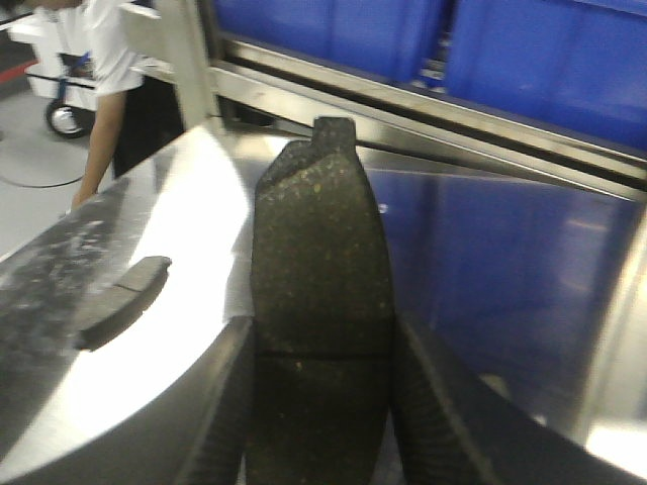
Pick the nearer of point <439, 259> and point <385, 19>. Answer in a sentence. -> It looks like point <439, 259> is nearer.
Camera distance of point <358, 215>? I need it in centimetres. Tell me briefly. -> Approximately 11.5 cm.
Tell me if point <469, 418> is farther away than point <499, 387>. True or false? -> False
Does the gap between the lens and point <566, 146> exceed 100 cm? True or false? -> False
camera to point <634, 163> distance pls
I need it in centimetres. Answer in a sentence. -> The camera is 57.0 cm from point <634, 163>.
